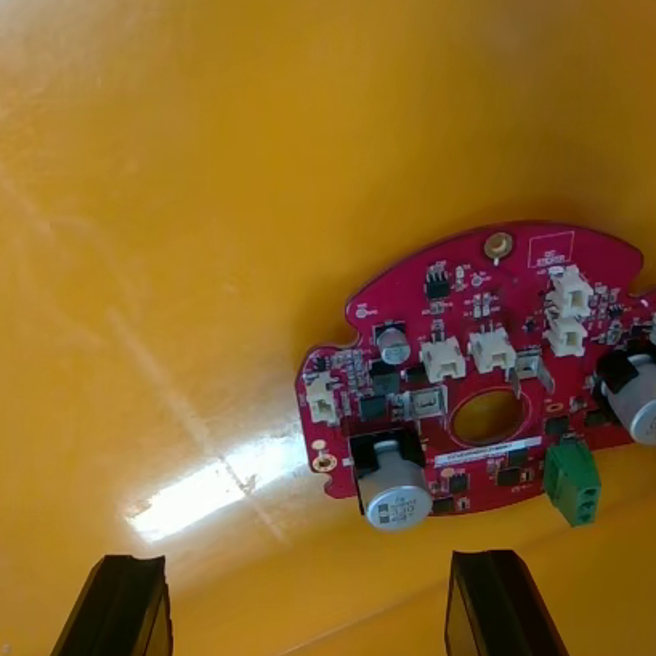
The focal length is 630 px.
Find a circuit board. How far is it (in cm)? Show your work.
Position in the image: (541, 316)
Opposite edges: (311, 467), (630, 285)
Apparent size = √((630 − 311)² + (467 − 285)²) = 367 px
Physical size ≈ 8.5 cm
Distance from the camera = focal length × physical size ÷ apparent size = 630 × 8.5 ÷ 367 = 14.6 cm
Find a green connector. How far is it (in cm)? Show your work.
Position in the image: (571, 477)
Opposite edges: (572, 441), (572, 525)
Apparent size = 525 − 441 = 84 px
Physical size ≈ 2.1 cm
Distance from the camera = focal length × physical size ÷ apparent size = 630 × 2.1 ÷ 84 = 15.8 cm
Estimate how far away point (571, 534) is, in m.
0.181
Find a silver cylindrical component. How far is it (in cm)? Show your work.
Position in the image: (395, 494)
Opposite edges: (377, 444), (405, 527)
Apparent size = √((405 − 377)² + (527 − 444)²) = 88 px
Physical size ≈ 2.0 cm
Distance from the camera = focal length × physical size ÷ apparent size = 630 × 2.0 ÷ 88 = 14.3 cm
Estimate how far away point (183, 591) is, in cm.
17.8
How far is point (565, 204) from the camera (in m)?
0.142
